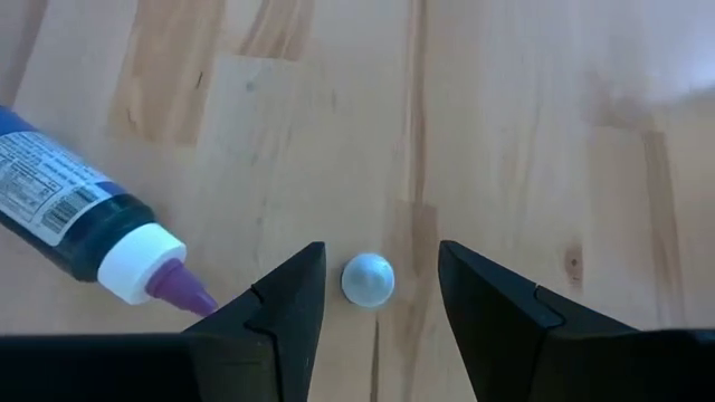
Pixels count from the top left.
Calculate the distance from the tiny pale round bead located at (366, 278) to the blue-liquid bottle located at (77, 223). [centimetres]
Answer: About 10.4 cm.
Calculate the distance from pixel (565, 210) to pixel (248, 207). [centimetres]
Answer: About 14.1 cm.
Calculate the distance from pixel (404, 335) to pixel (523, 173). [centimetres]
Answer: About 9.0 cm.
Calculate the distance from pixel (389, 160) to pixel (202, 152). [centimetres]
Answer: About 8.4 cm.
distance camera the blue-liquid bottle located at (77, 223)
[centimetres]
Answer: About 12.2 cm.
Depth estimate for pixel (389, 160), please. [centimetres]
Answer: About 16.6 cm.
